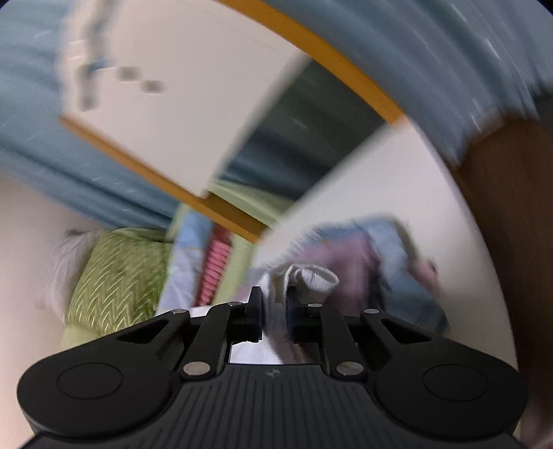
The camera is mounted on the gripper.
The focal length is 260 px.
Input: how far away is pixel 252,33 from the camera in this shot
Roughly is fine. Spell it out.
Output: Twenty-three centimetres
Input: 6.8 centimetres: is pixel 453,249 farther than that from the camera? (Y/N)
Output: Y
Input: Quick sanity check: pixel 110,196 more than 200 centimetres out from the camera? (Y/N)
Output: N
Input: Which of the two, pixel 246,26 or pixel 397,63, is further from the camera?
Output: Pixel 397,63
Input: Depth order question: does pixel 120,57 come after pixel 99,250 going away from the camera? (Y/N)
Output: N
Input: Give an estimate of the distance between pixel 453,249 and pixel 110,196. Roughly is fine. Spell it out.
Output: One hundred twenty-three centimetres
